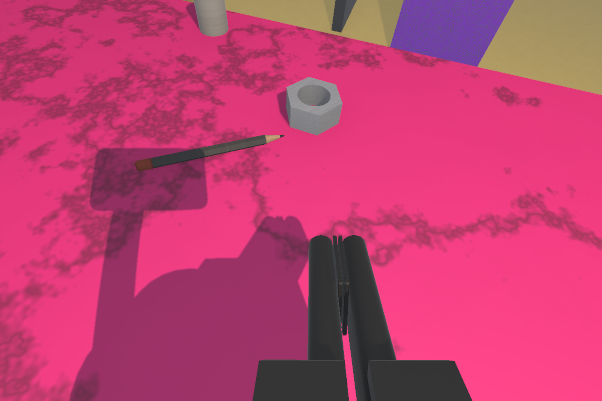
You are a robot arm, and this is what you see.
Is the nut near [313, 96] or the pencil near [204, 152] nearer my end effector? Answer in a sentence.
That would be the pencil.

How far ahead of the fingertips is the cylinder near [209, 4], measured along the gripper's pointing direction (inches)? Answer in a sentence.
That'd be 8.6 inches.

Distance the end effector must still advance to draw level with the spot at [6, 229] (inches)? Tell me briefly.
1.8 inches more.

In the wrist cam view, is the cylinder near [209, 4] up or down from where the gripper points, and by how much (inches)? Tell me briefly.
A correction of 4.4 inches up.

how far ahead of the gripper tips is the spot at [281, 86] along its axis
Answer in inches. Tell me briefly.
6.9 inches from the fingertips.

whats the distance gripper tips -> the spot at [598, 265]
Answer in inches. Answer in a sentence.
Distance is 6.9 inches.

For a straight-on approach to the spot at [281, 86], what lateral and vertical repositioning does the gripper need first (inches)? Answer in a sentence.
You'd go 1.4 inches to the left and 1.8 inches up.

